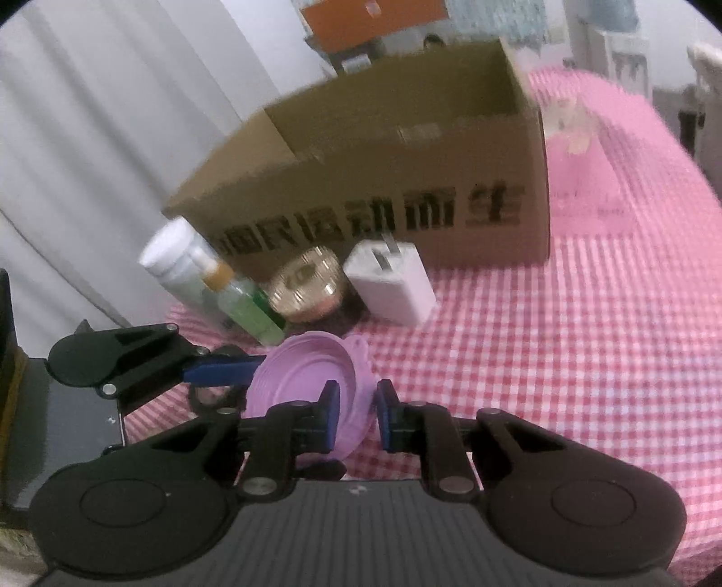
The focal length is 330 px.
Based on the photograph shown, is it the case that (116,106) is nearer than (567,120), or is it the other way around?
(567,120)

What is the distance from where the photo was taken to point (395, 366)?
0.20 metres

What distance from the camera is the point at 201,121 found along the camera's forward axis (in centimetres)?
110.2

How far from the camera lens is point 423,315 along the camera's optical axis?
0.21m

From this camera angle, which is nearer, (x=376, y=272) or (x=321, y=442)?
(x=321, y=442)

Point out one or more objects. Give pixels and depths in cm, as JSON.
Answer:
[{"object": "gold-topped jar", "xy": [307, 285], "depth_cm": 21.7}, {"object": "white bottle", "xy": [174, 258], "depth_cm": 22.1}, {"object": "pink checked cloth", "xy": [542, 361], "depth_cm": 16.6}, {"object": "small green bottle", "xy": [248, 307], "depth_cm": 22.9}, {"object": "white charger", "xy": [393, 285], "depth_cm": 18.5}, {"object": "cardboard box", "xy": [406, 172], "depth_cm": 17.1}]

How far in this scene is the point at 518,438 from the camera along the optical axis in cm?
7.4

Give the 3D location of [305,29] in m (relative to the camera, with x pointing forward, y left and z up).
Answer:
(1.293, 0.273, 1.449)

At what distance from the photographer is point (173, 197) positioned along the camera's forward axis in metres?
0.27

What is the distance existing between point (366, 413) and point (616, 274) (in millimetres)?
180

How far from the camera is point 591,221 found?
203 mm

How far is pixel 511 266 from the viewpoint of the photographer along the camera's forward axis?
0.689 ft

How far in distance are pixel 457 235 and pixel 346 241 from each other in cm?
7.6

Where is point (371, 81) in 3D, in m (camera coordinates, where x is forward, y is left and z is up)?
(0.315, -0.014, 0.253)

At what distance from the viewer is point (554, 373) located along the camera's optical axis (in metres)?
0.16

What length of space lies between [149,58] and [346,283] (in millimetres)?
1379

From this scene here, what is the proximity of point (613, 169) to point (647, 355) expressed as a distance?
17.9 cm

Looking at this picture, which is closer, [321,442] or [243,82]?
[321,442]
